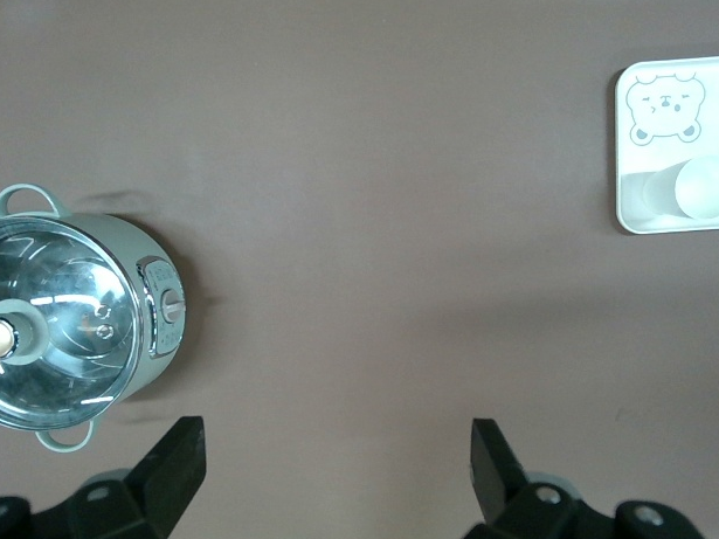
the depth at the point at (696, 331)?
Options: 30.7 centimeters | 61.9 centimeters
61.9 centimeters

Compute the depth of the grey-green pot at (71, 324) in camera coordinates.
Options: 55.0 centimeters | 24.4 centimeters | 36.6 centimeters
55.0 centimeters

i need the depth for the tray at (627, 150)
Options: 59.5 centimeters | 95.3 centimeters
59.5 centimeters

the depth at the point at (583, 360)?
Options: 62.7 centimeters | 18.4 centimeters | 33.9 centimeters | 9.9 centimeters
62.7 centimeters

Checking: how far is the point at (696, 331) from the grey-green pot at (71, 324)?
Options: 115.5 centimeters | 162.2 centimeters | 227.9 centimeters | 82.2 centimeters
82.2 centimeters

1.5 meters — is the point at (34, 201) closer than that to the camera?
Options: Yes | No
Yes

